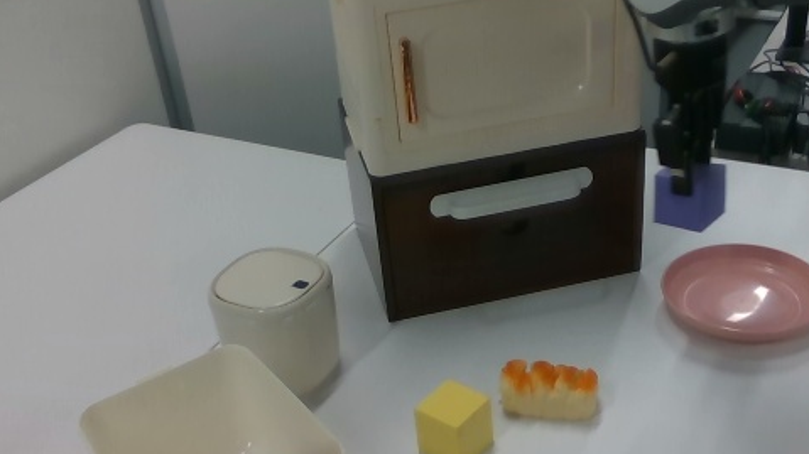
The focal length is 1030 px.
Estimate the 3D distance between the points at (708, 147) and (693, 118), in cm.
7.4
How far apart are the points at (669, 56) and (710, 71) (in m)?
0.04
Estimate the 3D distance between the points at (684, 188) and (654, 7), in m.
0.27
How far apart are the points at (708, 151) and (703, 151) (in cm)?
0.6
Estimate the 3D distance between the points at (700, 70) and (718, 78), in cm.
2.6
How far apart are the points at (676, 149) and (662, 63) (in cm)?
9.0
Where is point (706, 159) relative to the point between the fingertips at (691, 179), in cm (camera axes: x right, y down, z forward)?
1.9, -2.3, 0.6
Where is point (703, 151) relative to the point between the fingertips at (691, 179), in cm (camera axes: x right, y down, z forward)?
1.4, -3.3, 0.3
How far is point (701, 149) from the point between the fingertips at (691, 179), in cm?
3.7
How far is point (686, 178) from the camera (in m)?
1.12
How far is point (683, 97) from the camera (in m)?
1.07
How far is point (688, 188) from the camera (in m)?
1.13
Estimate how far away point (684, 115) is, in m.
1.08
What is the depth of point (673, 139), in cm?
107.0
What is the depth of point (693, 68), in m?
1.05
